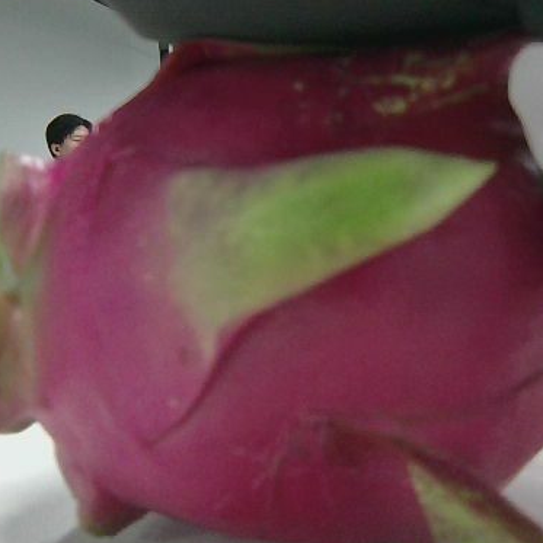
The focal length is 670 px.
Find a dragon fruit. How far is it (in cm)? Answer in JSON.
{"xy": [297, 259], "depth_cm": 9.3}
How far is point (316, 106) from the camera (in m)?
0.097
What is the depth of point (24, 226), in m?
0.122
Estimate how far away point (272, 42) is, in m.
0.095
